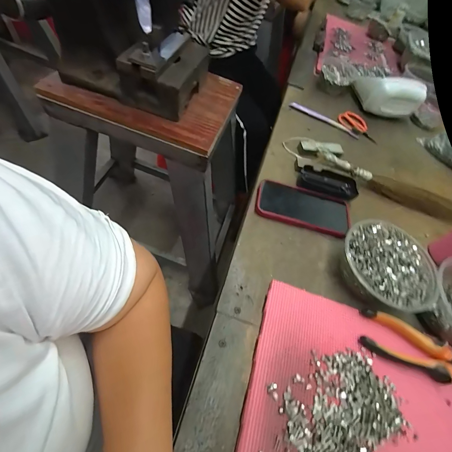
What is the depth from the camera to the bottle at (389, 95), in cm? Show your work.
Edge pixels: (353, 89), (427, 89)
Real span across the view ≈ 19.2 cm
Apparent span = 427 - 353 = 74 px
Focal length ≈ 250 px
Depth = focal length · real span / apparent span = 250 · 19.2 / 74 = 64.9 cm
